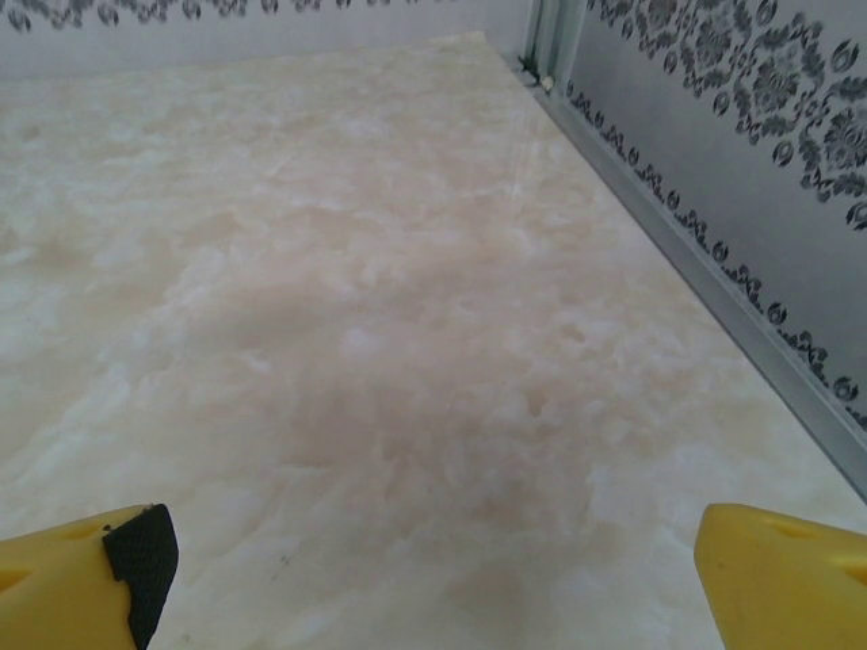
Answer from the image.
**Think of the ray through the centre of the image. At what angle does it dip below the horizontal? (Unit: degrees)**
50

